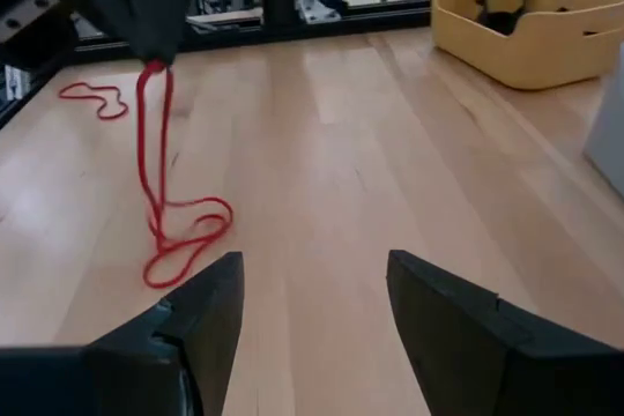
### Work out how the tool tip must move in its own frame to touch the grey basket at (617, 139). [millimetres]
right: 228 millimetres / up: 9 millimetres / forward: 168 millimetres

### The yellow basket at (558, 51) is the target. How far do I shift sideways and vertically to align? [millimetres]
right: 253 millimetres / up: 71 millimetres

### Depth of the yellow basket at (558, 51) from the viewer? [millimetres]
approximately 352 millimetres

